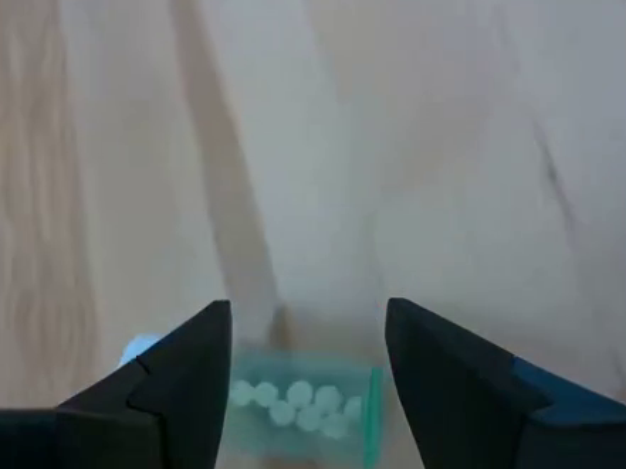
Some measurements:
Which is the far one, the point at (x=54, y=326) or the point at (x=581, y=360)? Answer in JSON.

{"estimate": "point at (x=54, y=326)"}

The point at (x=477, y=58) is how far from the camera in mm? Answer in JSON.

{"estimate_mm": 129}

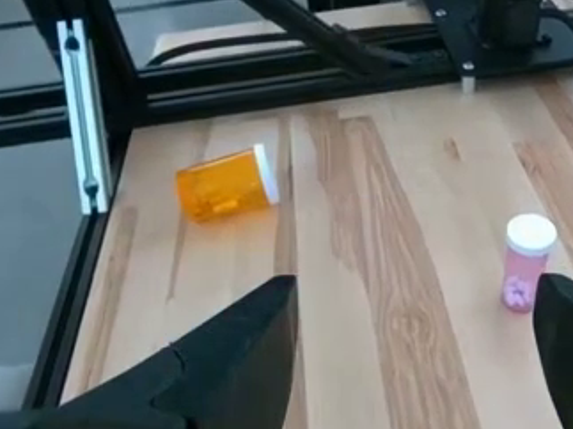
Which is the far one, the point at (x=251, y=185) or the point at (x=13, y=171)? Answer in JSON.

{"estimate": "point at (x=13, y=171)"}

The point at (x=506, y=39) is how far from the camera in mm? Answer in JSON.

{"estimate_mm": 492}

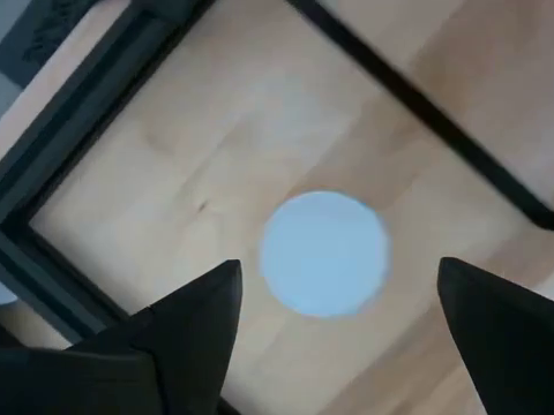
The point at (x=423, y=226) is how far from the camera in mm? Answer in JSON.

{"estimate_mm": 187}

